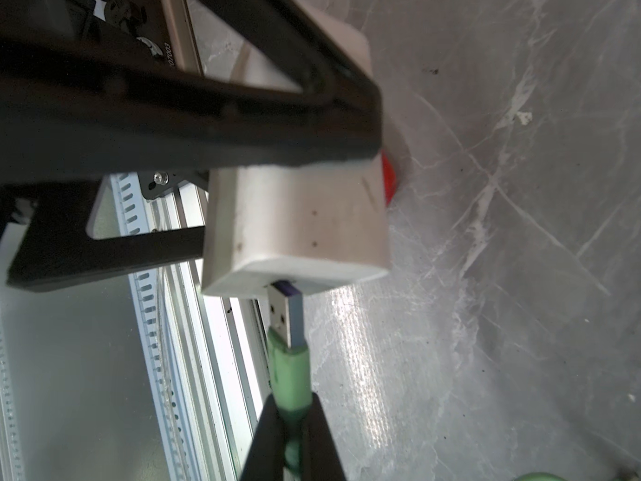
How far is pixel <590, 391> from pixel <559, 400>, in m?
0.014 m.
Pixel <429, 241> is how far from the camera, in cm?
19.6 cm.
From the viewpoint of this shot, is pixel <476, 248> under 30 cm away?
Yes.
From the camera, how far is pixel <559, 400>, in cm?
17.6 cm.
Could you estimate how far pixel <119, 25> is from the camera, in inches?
11.3 in.
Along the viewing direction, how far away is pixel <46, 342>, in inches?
15.3 in.
